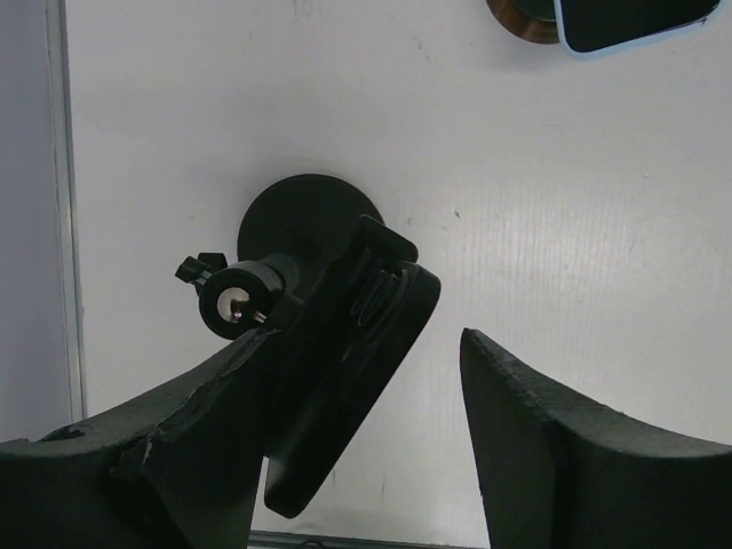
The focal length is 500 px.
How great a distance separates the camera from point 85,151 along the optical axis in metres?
0.391

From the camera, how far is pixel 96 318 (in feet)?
1.338

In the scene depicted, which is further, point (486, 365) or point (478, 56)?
point (478, 56)

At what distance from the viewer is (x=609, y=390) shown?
376 mm

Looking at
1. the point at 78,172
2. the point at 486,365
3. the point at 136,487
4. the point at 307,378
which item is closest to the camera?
the point at 136,487

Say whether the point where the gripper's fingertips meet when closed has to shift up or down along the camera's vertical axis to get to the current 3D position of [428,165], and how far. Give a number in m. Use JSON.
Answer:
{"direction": "up", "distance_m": 0.101}

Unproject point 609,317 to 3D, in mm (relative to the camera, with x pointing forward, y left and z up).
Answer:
(370, -183, -32)

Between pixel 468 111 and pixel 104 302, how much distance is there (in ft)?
1.061

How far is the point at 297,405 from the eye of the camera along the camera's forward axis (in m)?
0.130

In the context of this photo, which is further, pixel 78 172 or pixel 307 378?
pixel 78 172

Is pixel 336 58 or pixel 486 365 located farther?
pixel 336 58

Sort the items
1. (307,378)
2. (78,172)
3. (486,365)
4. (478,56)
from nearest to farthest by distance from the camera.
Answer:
(486,365) < (307,378) < (478,56) < (78,172)

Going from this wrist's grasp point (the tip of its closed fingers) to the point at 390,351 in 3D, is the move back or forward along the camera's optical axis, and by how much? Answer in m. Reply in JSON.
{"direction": "back", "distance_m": 0.035}

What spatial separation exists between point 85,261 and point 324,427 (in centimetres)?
36.2

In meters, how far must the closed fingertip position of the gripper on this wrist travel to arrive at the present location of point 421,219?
0.236

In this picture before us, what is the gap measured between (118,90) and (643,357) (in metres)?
0.449

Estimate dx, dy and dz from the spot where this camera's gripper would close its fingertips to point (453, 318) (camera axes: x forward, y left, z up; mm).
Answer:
(232, -67, -14)

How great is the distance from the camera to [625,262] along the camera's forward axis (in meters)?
0.363

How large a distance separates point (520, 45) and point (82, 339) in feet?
1.351

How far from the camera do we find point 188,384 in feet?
0.320

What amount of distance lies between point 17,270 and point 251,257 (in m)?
0.183

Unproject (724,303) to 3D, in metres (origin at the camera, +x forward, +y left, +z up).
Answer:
(0.360, -0.266, -0.022)

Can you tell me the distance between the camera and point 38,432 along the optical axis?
421 millimetres

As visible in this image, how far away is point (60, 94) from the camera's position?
0.390 metres

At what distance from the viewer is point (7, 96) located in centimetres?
35.9

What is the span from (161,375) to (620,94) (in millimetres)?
412

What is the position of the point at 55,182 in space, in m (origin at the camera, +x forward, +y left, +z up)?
(0.404, 0.252, 0.075)
